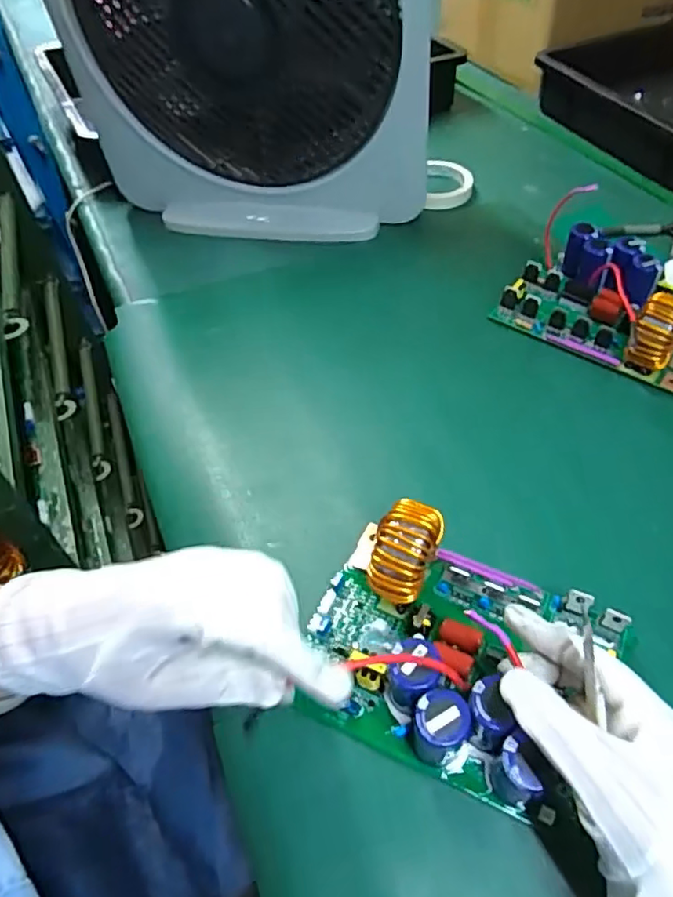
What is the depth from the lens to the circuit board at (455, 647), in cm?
36.2
